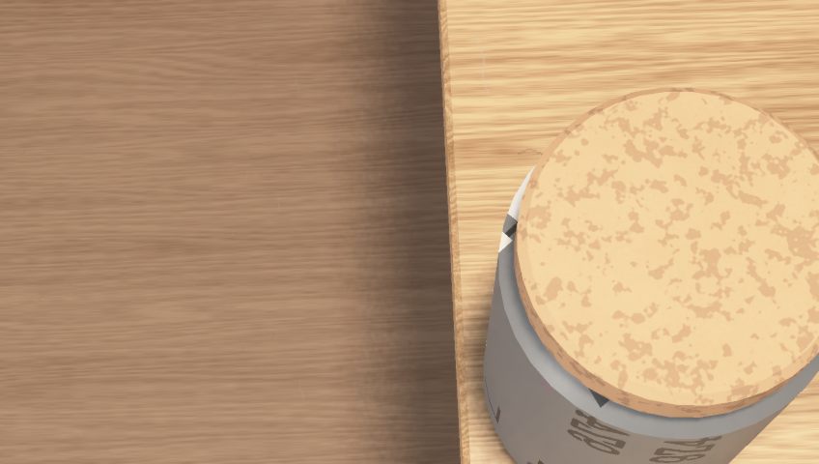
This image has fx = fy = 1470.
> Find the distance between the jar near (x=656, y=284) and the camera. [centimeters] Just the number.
30
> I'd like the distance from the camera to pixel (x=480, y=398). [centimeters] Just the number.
42
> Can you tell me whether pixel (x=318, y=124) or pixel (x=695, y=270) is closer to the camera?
pixel (x=695, y=270)
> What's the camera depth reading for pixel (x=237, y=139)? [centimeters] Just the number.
116
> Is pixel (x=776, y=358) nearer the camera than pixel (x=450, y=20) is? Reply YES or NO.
YES
